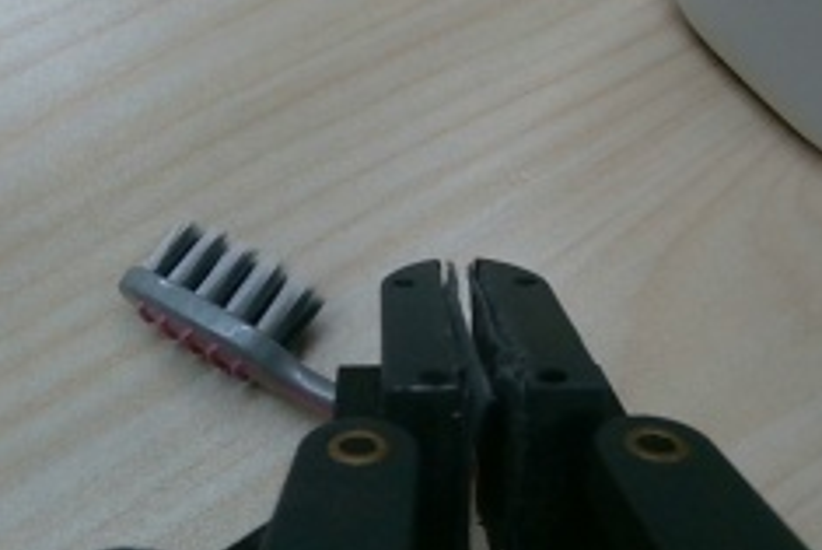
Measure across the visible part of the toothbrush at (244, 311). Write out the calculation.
Actual span ~ 1.7 cm
Endpoints: (215, 360), (274, 265)
Span in the image = sqrt((274 - 215)**2 + (360 - 265)**2) = 112 px
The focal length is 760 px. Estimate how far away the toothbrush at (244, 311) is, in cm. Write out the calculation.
Distance from the camera = focal length * actual span / span in the image = 760 * 1.7 / 112 = 11.5 cm
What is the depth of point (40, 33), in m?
0.153
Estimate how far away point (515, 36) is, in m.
0.157
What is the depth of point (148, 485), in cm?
11.6
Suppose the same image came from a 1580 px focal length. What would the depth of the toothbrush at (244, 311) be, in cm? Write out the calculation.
Distance from the camera = focal length * actual span / span in the image = 1580 * 1.7 / 112 = 24.0 cm
